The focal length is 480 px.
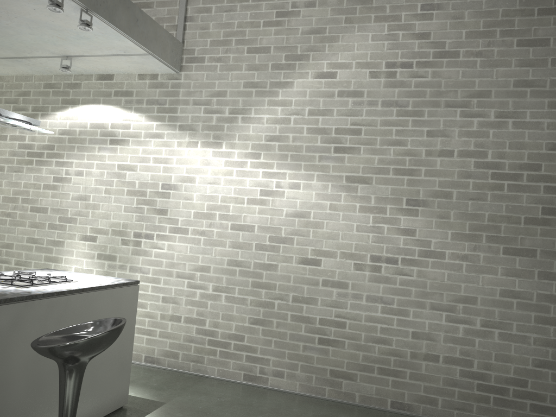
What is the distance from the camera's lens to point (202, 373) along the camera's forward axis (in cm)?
467

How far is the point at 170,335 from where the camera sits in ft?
15.7

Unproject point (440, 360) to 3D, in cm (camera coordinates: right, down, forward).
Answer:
(137, 128, 406)

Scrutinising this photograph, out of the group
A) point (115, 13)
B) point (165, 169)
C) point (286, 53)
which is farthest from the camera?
point (165, 169)

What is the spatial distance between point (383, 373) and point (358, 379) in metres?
0.23

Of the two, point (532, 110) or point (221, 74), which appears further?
point (221, 74)

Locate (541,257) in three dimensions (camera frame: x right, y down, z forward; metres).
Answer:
(2.13, 0.39, 3.89)

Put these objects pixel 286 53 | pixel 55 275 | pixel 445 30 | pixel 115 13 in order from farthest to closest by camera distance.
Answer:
pixel 286 53, pixel 445 30, pixel 115 13, pixel 55 275

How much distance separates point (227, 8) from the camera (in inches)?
191

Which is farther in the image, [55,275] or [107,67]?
[107,67]

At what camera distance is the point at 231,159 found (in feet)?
15.5

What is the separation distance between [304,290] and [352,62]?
7.04 feet

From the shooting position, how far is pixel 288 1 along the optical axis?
15.3ft

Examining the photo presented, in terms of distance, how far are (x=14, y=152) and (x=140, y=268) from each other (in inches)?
83.4

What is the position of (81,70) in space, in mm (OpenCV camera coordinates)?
(-2122, -1488, 5206)

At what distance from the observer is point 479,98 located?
4110mm

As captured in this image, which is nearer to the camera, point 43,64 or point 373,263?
point 373,263

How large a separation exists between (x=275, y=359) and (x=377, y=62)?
288cm

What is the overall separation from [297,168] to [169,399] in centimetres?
230

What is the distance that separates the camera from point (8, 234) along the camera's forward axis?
5.46 meters

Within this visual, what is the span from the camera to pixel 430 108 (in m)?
4.22

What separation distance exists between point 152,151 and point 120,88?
0.82 m

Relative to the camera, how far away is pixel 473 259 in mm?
4039
